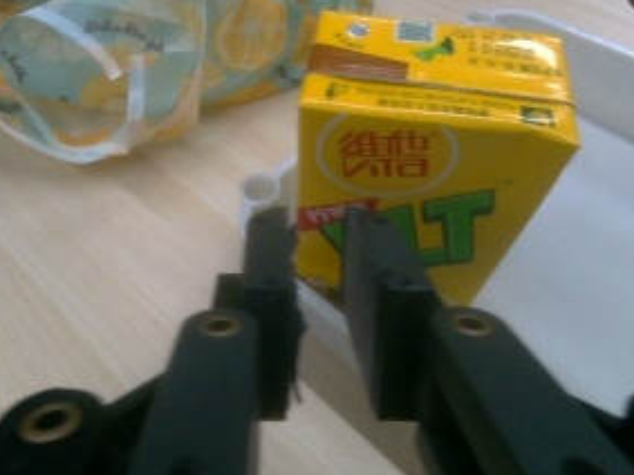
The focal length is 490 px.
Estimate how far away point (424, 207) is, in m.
0.132
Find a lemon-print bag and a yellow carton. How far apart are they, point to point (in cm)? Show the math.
Lemon-print bag: pixel (84, 39), depth ≈ 22.9 cm
Yellow carton: pixel (437, 142), depth ≈ 11.4 cm
Offset in the image plane ≈ 14.3 cm
Depth offset = 22.9 - 11.4 = 11.5 cm
Distance = √(offset in the image plane² + depth offset²) = √(14.3² + 11.5²) = 18.4 cm
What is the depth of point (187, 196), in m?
0.238
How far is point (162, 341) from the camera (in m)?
0.194
